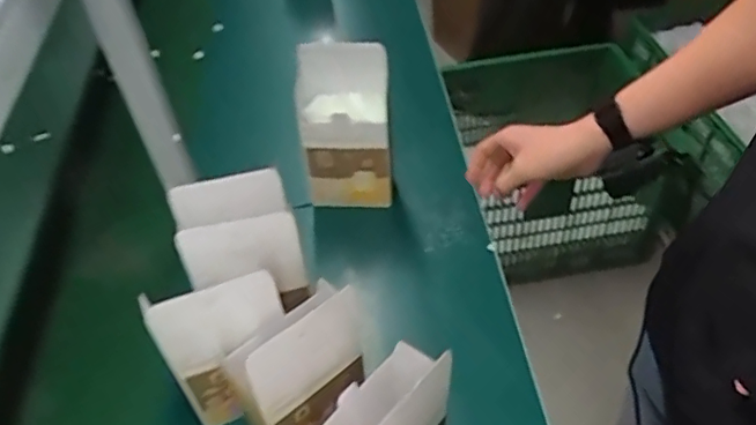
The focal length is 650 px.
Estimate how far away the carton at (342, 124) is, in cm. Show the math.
Opposite edges: (340, 42), (345, 207)
Physical size ≈ 23.3 cm
Size in the image = sqrt((345 - 340)^2 + (207 - 42)^2) = 165 px
Depth = focal length * physical size / size in the image = 650 * 23.3 / 165 = 91.8 cm
